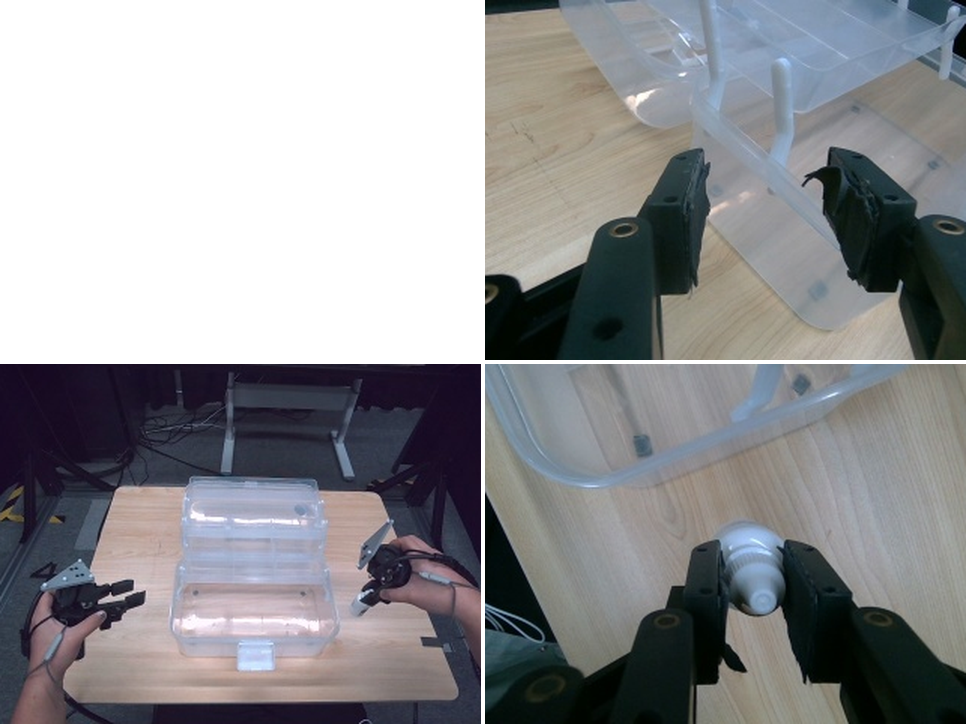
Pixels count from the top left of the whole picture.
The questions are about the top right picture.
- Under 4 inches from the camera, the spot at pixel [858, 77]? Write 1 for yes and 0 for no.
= 0
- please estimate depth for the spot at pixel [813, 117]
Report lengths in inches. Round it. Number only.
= 16
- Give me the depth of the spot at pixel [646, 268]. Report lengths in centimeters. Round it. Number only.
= 6
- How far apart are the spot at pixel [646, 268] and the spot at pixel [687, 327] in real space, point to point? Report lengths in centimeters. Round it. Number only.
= 17
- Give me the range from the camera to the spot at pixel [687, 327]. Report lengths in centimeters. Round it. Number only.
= 21
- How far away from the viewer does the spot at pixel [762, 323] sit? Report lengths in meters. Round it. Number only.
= 0.22
